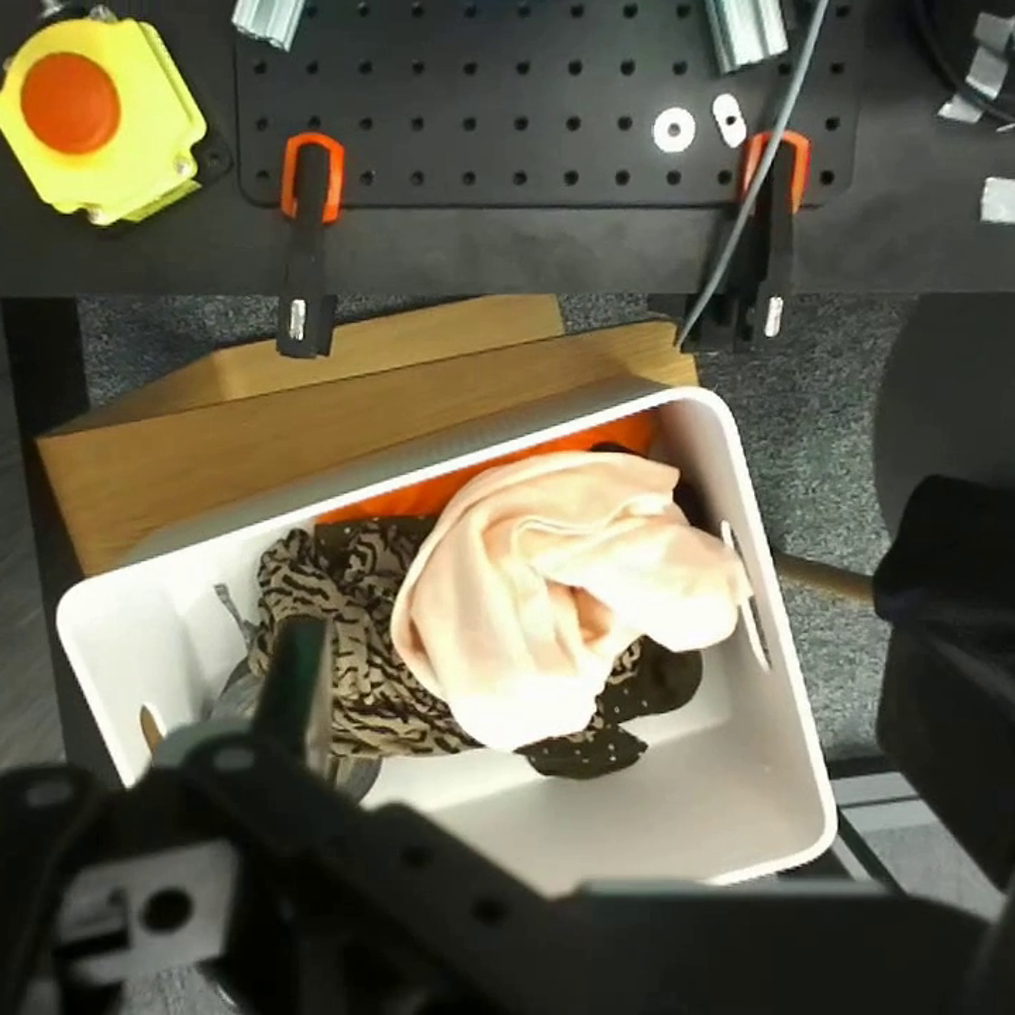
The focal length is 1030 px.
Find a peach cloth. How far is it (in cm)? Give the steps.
Location: (564, 566)
Opposite edges: (414, 675), (677, 509)
Apparent size = sqrt((677 - 414)**2 + (675 - 509)**2) = 311 px
True size ~ 18.2 cm
Distance = focal length * true size / apparent size = 1030 * 18.2 / 311 = 60.3 cm
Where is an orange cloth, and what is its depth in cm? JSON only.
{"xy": [633, 439], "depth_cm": 65.7}
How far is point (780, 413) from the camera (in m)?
1.339
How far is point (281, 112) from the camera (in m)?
0.507
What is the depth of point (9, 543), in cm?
102.4
